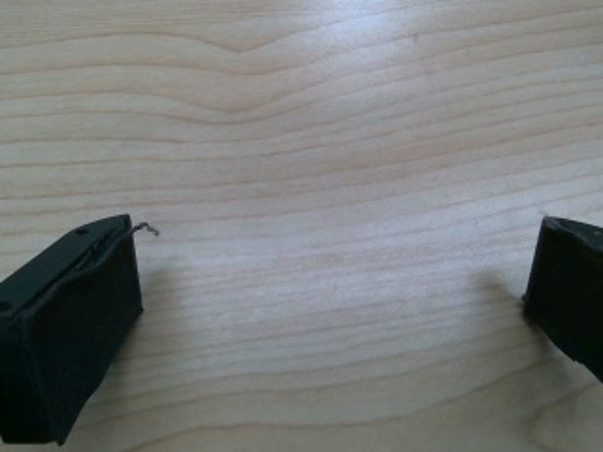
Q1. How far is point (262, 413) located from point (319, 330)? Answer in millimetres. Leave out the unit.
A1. 22

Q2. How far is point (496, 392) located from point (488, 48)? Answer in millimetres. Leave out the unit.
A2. 105

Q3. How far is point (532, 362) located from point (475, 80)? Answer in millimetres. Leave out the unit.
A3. 84

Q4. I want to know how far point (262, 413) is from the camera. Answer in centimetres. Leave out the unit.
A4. 9

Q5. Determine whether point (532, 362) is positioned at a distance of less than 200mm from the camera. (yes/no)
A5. Yes.

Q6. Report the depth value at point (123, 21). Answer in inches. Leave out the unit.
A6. 5

